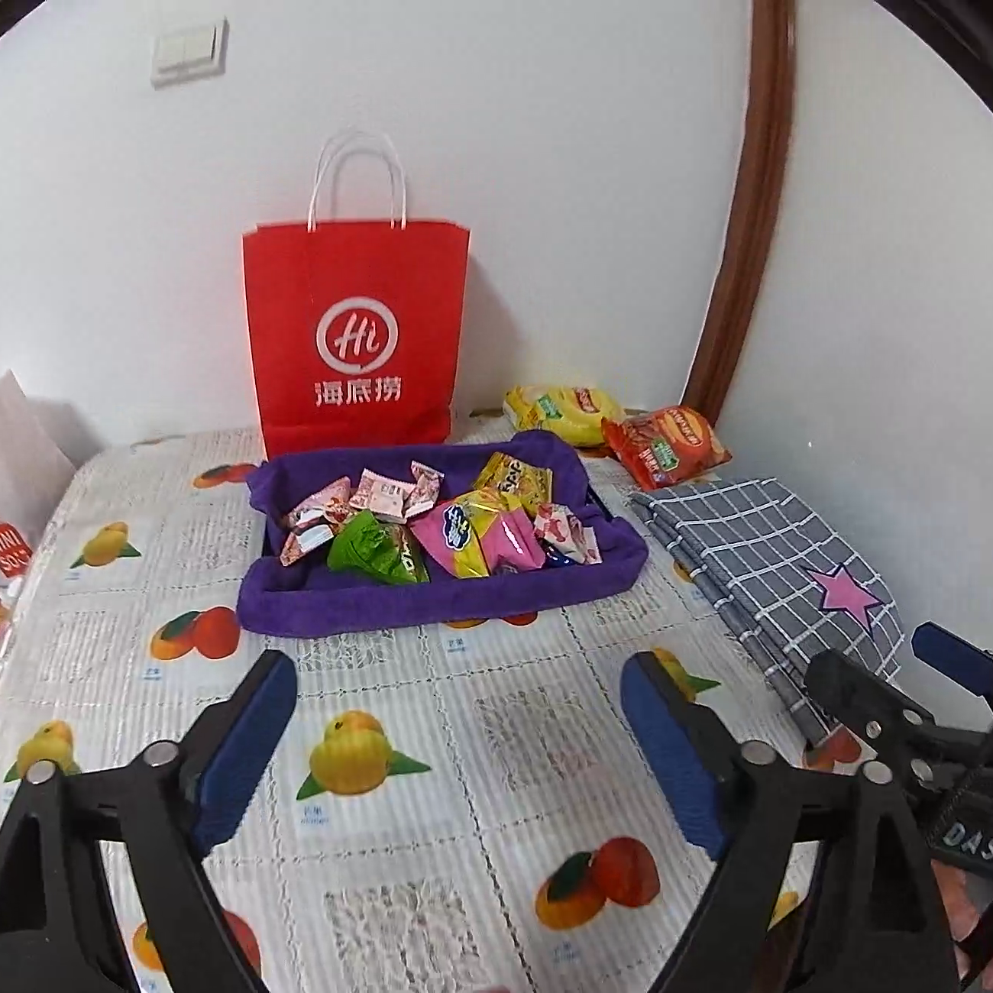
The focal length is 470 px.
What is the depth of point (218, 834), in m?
0.062
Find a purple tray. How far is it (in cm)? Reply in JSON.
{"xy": [303, 598], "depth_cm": 33.3}
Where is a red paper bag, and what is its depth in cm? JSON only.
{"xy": [354, 308], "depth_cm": 43.0}
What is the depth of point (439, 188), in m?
0.457
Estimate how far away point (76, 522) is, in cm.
40.8
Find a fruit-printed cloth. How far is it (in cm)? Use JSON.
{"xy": [460, 815], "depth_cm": 25.1}
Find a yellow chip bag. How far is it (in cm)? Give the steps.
Pixel: (570, 412)
Edge pixels: (503, 408), (602, 419)
Size in pixels = √((602 - 503)² + (419 - 408)²) = 100 px
True size ≈ 13.8 cm
Distance from the camera = focal length · true size / size in pixels = 470 · 13.8 / 100 = 64.9 cm
